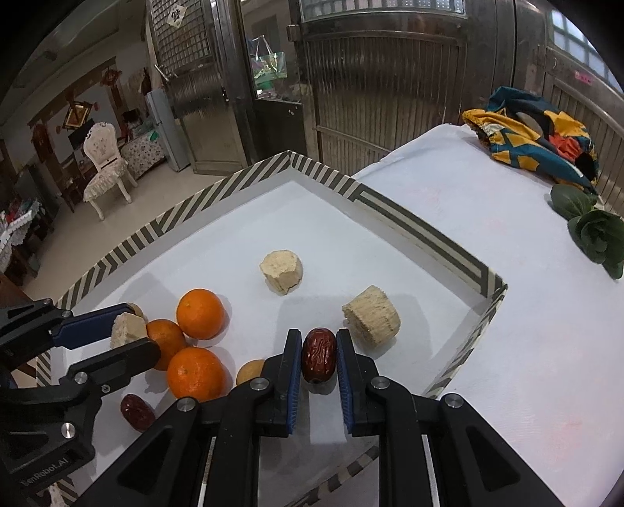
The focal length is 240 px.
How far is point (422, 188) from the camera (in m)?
0.223
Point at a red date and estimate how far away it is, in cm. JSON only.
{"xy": [318, 355], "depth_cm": 10.9}
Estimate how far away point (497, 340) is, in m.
0.122
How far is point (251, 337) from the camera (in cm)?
14.2
